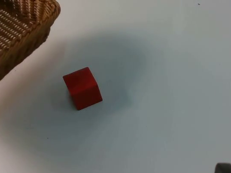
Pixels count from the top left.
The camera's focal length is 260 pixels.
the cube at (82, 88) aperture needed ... 49 mm
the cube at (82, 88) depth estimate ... 447 mm
